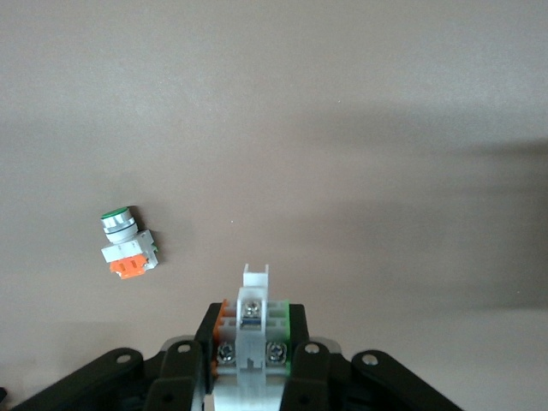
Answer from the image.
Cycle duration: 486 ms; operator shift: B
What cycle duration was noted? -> The cycle duration was 486 ms.
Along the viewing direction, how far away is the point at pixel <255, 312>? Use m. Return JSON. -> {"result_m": 0.127}
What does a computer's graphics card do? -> It processes and produces the images shown on the screen.
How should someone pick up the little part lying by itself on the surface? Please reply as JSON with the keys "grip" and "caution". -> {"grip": "Hold it gently by the sides of its boxy middle section", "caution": "Avoid squeezing or pulling on the round end"}
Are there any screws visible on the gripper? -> Yes, there are several.
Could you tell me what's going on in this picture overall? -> A mostly bare, greyish-beige surface has one small part lying on it, with a round green-rimmed top, a pale body and an orange piece at the base. Dark gripper arms and a pale central piece with screws reach in from the bottom edge. A soft shadow falls across the right side.
